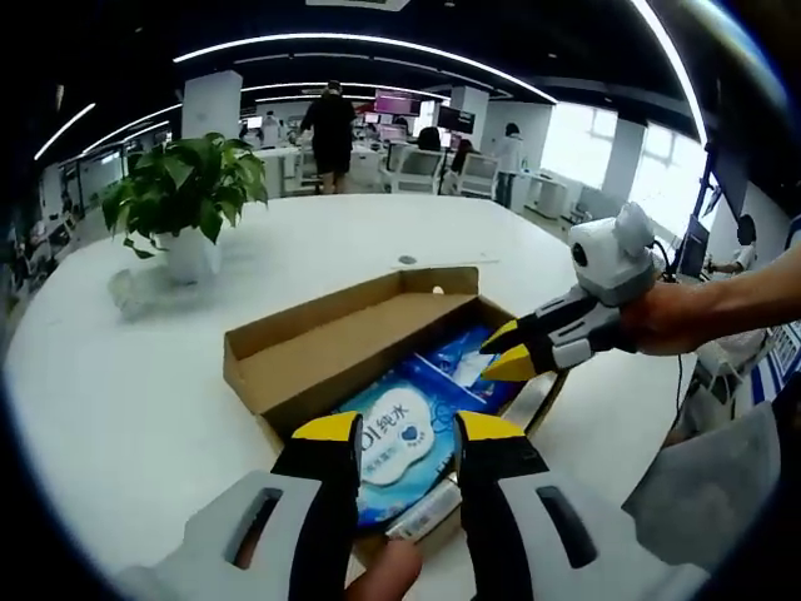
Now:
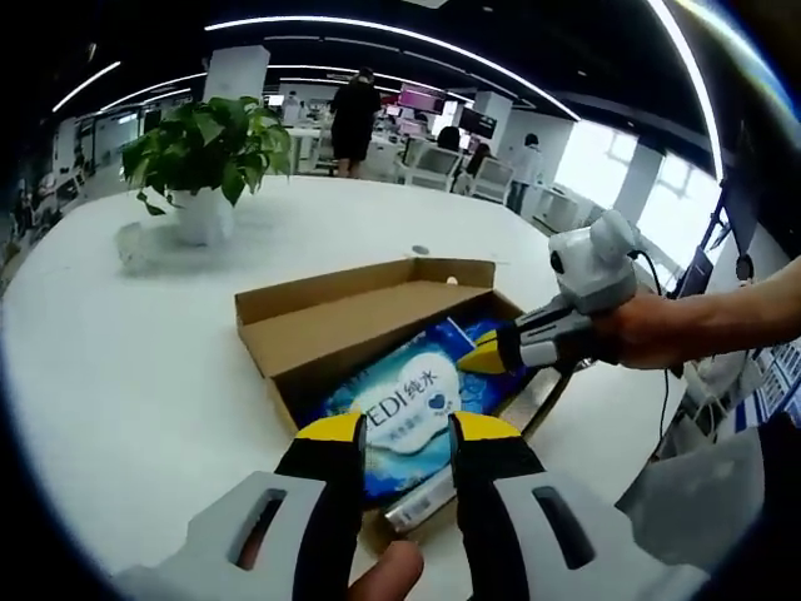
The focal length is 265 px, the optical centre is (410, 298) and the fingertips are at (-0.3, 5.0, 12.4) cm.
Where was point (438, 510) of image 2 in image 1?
[436, 526]
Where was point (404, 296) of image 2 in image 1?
[392, 311]
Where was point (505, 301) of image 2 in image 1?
[491, 306]
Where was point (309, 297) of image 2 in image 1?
[297, 326]
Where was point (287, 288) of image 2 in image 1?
[275, 319]
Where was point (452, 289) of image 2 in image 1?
[439, 299]
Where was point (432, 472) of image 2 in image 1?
[414, 501]
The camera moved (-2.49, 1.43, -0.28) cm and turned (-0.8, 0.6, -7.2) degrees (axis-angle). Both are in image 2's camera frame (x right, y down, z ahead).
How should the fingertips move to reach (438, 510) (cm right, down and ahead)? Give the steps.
Same point in image 1: (436, 526)
Lens distortion: too large to triangulate
Depth ≈ 16.9 cm
Right of the camera ≈ 2.4 cm
Down from the camera ≈ 17.8 cm
From the fingertips = (right, down, depth) − fingertips = (2.4, 17.8, 16.9) − (-0.3, 5.0, 12.4) = (2.7, 12.8, 4.5) cm
Between the fingers? no
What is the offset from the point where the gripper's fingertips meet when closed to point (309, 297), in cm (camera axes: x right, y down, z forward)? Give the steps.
Same point in image 1: (297, 326)
Lens distortion: too large to triangulate
Depth ≈ 33.1 cm
Right of the camera ≈ -13.2 cm
Down from the camera ≈ -0.1 cm
From the fingertips = (right, down, depth) − fingertips = (-13.2, -0.1, 33.1) − (-0.3, 5.0, 12.4) = (-12.9, -5.1, 20.7) cm
Between the fingers? no
